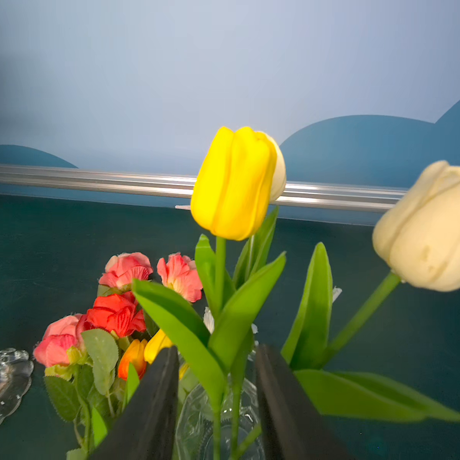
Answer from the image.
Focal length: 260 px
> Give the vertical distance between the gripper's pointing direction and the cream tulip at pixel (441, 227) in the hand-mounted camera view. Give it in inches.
1.7 inches up.
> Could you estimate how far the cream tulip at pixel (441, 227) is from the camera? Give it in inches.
3.6 inches.
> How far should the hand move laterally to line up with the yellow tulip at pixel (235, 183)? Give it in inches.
0.4 inches right.
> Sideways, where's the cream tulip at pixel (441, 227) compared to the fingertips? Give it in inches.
3.2 inches right.
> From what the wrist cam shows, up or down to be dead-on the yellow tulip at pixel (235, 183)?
Up.
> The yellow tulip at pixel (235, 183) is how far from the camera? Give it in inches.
4.6 inches.
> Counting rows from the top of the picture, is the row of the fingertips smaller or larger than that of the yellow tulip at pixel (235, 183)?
Larger.
